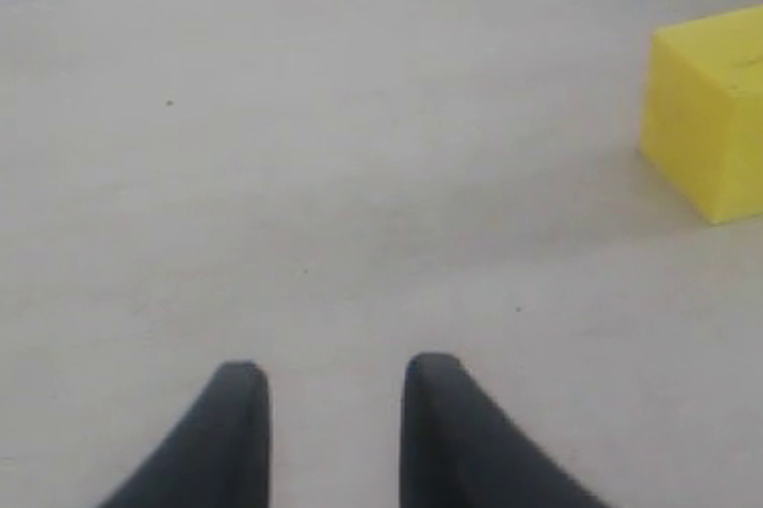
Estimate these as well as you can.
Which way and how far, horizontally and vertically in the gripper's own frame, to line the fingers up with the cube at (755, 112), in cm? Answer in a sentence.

The in-plane displacement from the gripper axis to the cube at (755, 112) amounts to 15.6 centimetres right and 2.9 centimetres down.

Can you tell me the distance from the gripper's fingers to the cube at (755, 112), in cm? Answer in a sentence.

The straight-line distance between the gripper tips and the cube at (755, 112) is 30.9 centimetres.

